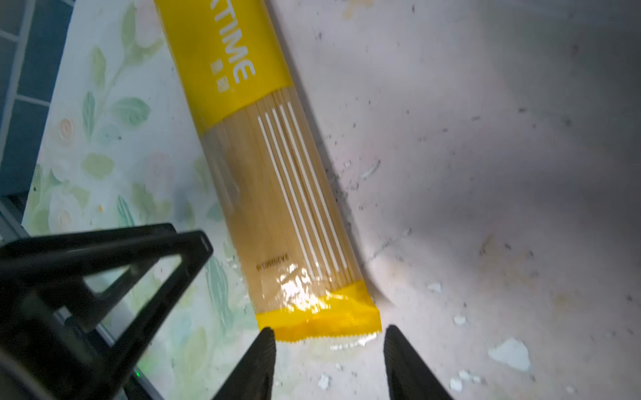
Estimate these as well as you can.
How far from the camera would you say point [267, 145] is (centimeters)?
The depth is 15.0 centimeters.
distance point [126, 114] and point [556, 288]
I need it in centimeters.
Around 36.3 centimeters.
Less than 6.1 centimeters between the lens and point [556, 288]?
no
